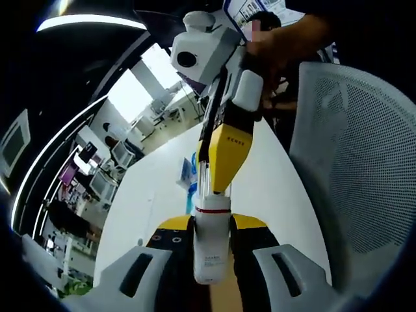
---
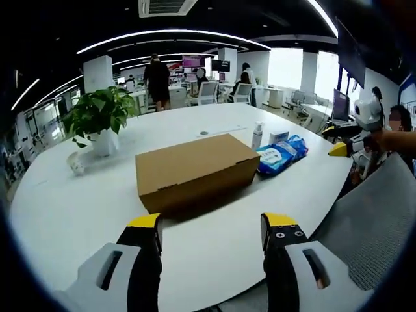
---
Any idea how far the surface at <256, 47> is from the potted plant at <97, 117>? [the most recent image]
About 687.7cm apart.
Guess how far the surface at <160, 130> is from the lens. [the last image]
71.3cm from the camera.
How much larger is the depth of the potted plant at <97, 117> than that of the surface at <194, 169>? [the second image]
That's about 7.3cm.
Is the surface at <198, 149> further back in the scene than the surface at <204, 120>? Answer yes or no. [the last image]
No
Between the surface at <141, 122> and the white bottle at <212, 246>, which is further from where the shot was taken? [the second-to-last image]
It's the surface at <141, 122>.
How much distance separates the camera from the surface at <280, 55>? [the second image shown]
Roughly 405.9cm from the viewpoint.
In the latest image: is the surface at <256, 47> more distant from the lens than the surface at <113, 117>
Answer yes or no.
Yes
